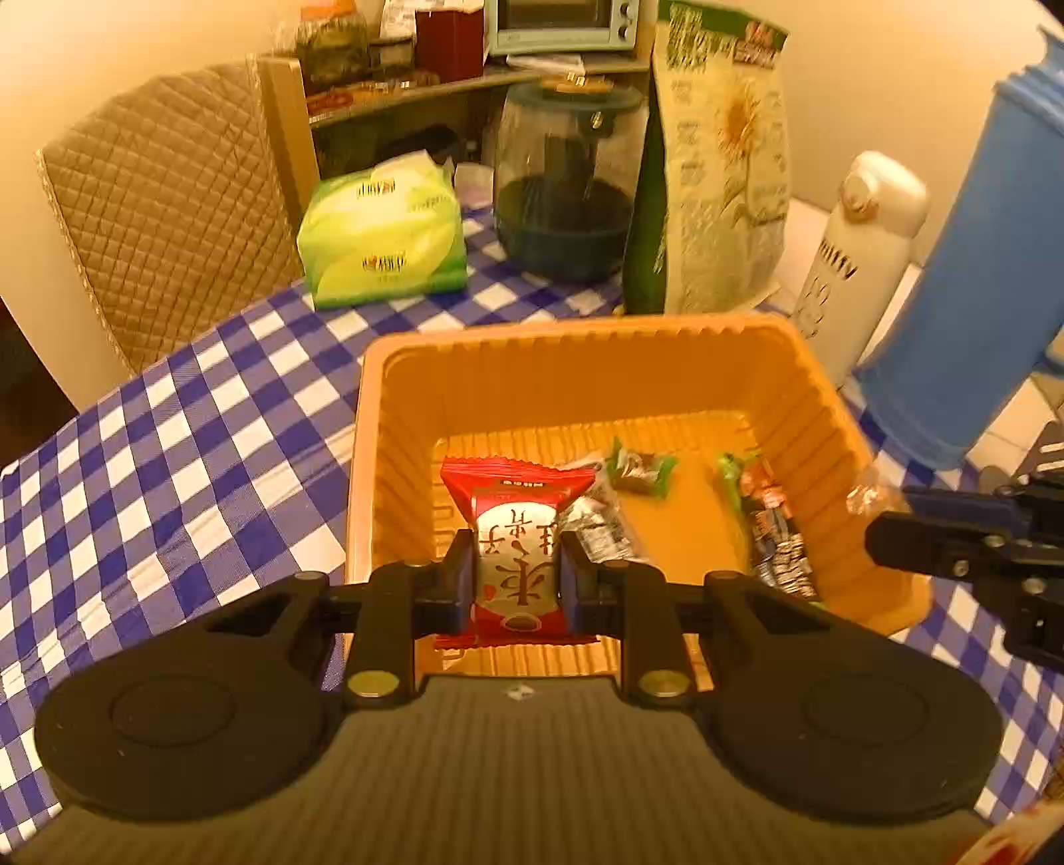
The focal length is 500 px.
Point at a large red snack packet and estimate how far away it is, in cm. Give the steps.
Location: (511, 503)
Opposite edges: (514, 642), (517, 460)
Apparent size = √((517 − 514)² + (642 − 460)²) = 182 px
Real size ≈ 5.7 cm
Depth = focal length × real size / apparent size = 500 × 5.7 / 182 = 15.7 cm
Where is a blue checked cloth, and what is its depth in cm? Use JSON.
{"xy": [201, 484], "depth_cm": 28.0}
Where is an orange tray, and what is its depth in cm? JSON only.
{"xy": [692, 388], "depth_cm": 31.1}
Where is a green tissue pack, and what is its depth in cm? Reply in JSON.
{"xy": [378, 232], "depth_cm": 34.7}
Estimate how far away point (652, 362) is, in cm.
29.5
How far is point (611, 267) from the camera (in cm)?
39.2
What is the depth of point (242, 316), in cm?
38.9
